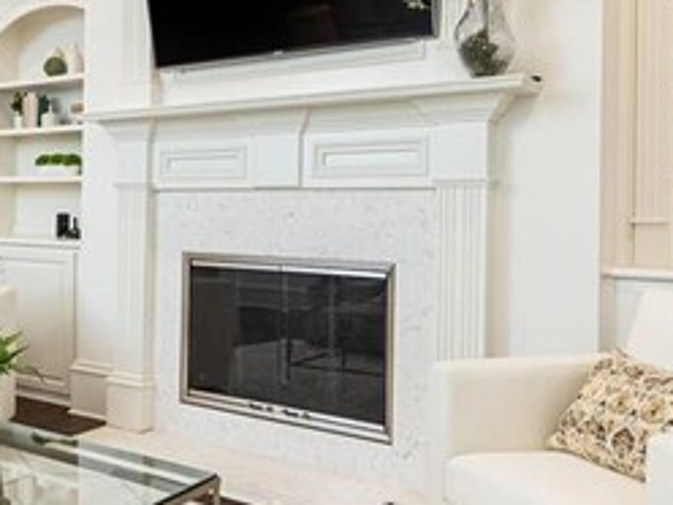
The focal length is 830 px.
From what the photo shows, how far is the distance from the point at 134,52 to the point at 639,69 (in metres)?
2.05

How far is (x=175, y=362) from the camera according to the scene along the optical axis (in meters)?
3.71

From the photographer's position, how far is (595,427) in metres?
2.16

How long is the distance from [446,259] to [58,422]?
1989 millimetres

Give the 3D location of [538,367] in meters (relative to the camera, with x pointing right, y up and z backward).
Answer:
(0.50, -0.29, -2.30)

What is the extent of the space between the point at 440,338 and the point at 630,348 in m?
0.81

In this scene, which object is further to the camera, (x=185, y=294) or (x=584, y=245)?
(x=185, y=294)

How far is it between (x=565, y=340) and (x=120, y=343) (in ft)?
6.27

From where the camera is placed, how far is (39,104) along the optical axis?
4.59 metres

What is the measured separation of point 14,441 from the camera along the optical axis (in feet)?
6.80

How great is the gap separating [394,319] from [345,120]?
0.78 meters

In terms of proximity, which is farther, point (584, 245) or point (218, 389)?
point (218, 389)

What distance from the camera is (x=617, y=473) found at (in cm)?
207

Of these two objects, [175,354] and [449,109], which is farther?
[175,354]

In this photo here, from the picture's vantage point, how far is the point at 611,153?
3.04 m

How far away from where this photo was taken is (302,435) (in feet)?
11.3

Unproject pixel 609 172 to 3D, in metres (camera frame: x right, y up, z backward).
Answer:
(0.89, 0.28, -3.02)

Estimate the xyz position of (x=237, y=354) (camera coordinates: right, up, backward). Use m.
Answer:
(-0.45, -0.44, -3.63)

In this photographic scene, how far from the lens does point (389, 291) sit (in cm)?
326

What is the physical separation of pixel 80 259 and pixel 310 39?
1592 millimetres

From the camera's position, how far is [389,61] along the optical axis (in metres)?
3.24
